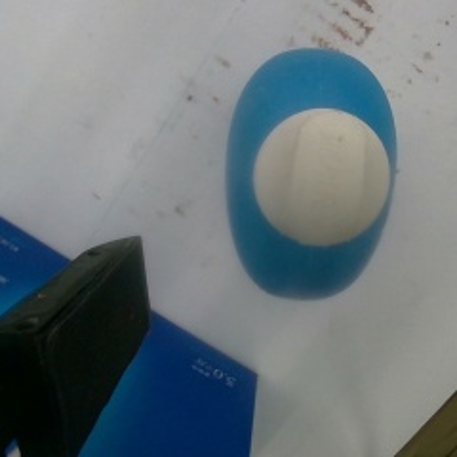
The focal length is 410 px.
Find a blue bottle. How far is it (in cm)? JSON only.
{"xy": [311, 176], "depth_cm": 9.2}
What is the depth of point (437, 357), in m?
0.327
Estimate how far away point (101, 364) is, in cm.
7.8
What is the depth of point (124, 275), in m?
0.089
